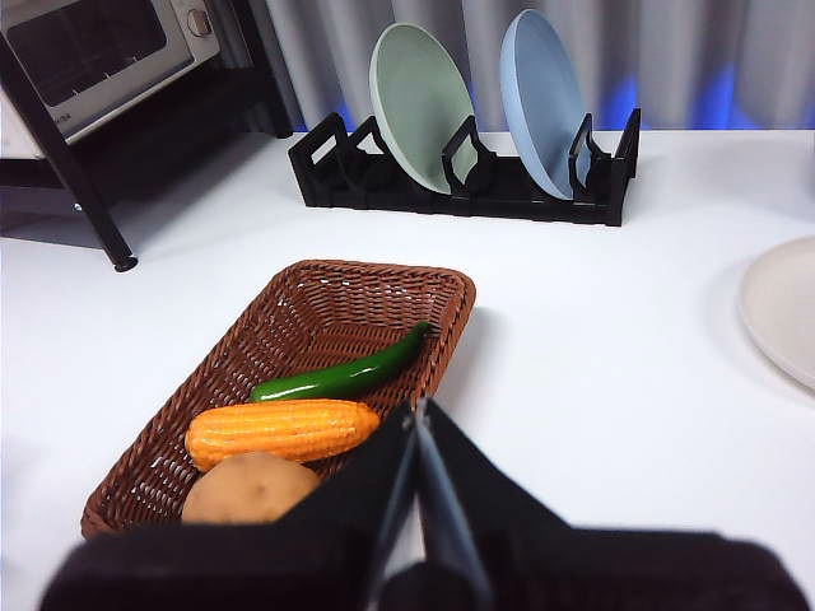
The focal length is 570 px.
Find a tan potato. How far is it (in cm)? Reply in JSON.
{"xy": [252, 486], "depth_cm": 34.9}
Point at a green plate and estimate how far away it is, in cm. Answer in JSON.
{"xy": [420, 96], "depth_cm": 69.2}
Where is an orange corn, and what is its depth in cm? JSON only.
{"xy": [296, 429], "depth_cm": 40.0}
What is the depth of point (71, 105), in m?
0.69
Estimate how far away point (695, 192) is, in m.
0.64
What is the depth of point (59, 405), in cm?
54.9
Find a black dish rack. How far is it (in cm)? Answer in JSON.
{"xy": [358, 178], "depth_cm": 75.1}
